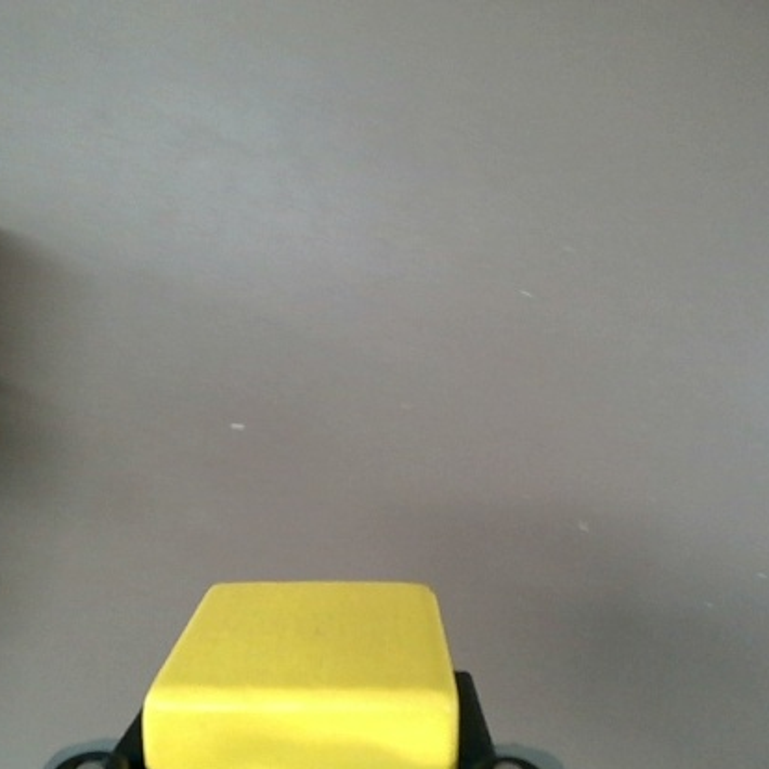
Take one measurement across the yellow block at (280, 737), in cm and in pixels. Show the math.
Physical span ≈ 5.0 cm
Endpoints: (143, 737), (456, 737)
Apparent span = 456 - 143 = 313 px
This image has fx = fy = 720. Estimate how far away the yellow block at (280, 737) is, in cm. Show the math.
Distance from the camera = focal length · physical span / apparent span = 720 · 5.0 / 313 = 11.5 cm
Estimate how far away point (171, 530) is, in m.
0.463
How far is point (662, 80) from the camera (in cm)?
39.0
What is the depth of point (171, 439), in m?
0.453
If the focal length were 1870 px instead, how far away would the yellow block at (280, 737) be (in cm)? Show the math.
Distance from the camera = focal length · physical span / apparent span = 1870 · 5.0 / 313 = 29.9 cm
